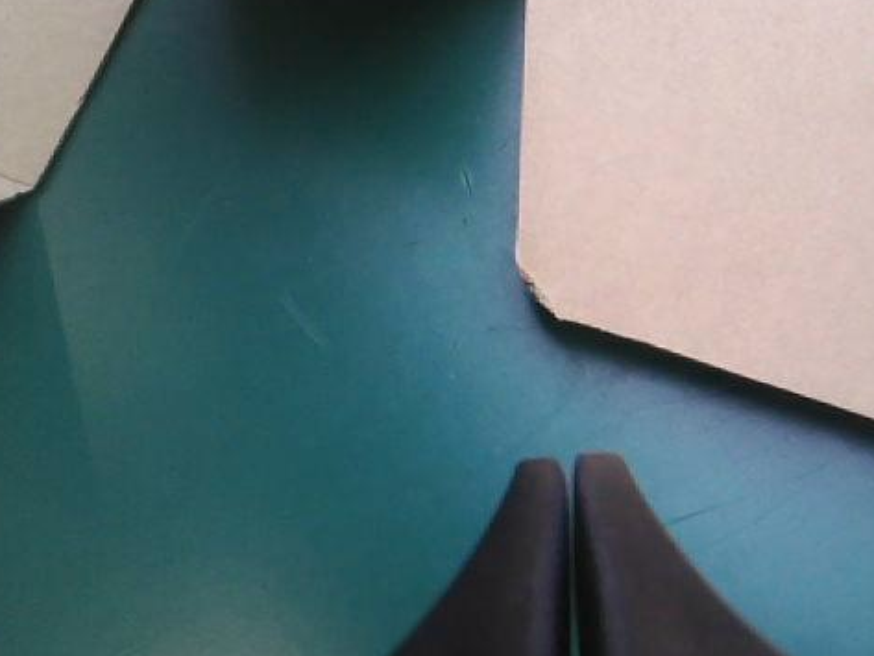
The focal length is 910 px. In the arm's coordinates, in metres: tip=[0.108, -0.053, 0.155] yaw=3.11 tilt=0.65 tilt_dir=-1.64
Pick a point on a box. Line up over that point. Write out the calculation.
Box: pixel (825, 145)
Going straight down, the gripper lands at: (556, 535)
Gap right in the picture ≈ 0.069 m
Gap up in the picture ≈ 0.092 m
Picture right, in the arm's axes = (cos(yaw), sin(yaw)) = (cos(3.11), sin(3.11)) = (-1.000, 0.032)
Picture up, in the arm's axes = (-sin(yaw), cos(yaw)) = (-0.032, -1.000)
Move = gap right × picture right + gap up × picture up = 0.069 × (-1.000, 0.032) + 0.092 × (-0.032, -1.000) = (-0.072, -0.090) m
Target = tip + move = (0.108, -0.053) + (-0.072, -0.090) = (0.036, -0.143) m
Length of the move = √((-0.072)² + (-0.090)²) = 0.115 m
Lined up before moving (within 0.02 m)? 0.115 ≥ 0.02, so no
